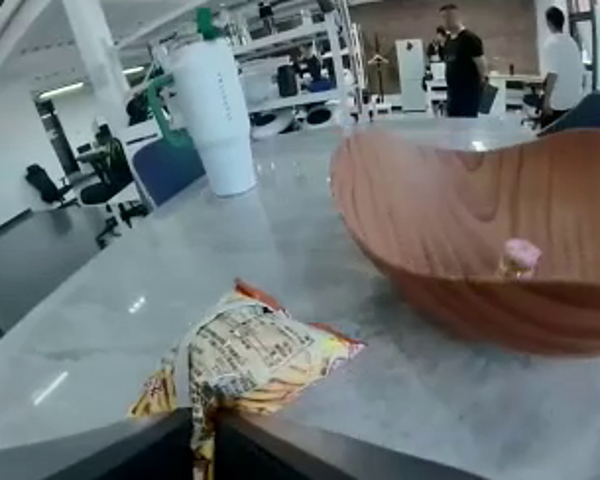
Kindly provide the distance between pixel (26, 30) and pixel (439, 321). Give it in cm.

About 421.5 centimeters.

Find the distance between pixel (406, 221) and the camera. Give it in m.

About 0.233 meters.

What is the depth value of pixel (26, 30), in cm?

About 201.6 centimeters.

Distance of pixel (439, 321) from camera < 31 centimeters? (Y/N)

Y.

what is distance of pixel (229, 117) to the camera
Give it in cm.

About 39.7 centimeters.

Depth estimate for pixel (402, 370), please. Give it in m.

About 0.165 meters.

